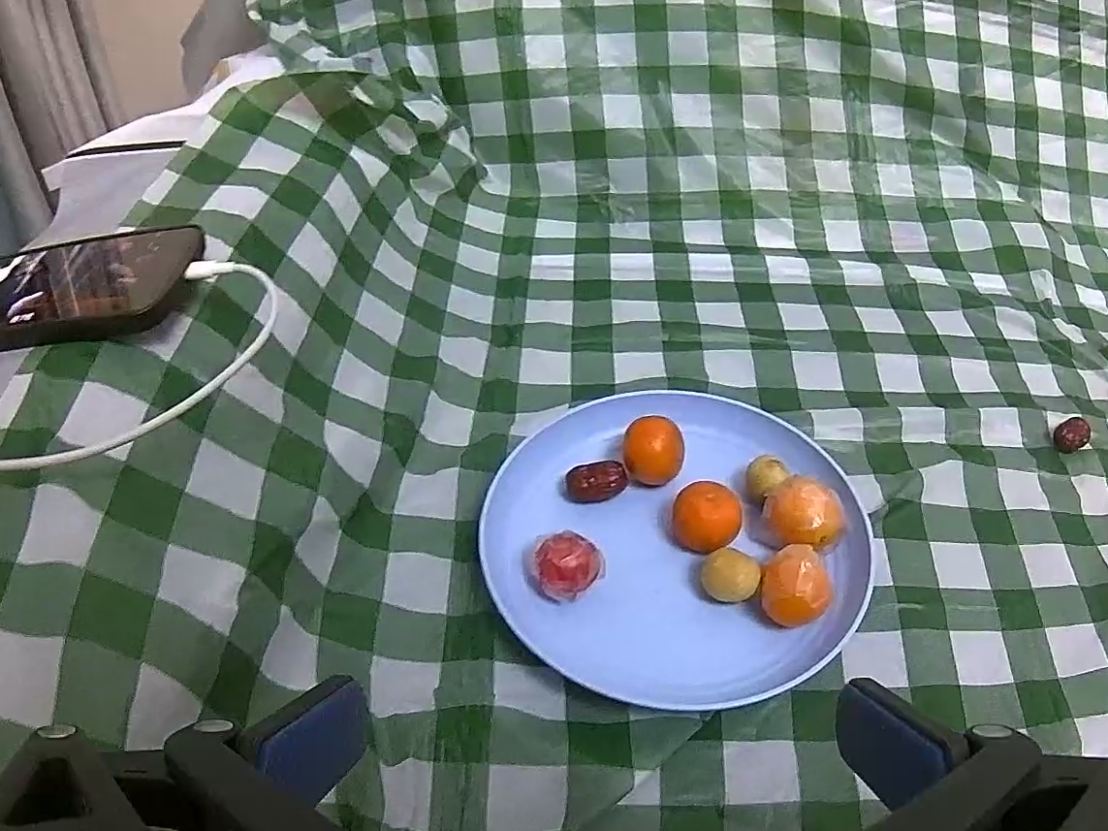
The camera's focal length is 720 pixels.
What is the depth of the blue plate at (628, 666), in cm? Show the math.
Real size ≈ 19.5 cm
Edge pixels: (477, 537), (871, 565)
Apparent size = √((871 - 477)² + (565 - 537)²) = 395 px
Depth = focal length · real size / apparent size = 720 · 19.5 / 395 = 35.5 cm
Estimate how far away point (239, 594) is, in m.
0.247
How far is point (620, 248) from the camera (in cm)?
54.7
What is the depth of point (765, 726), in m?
0.311
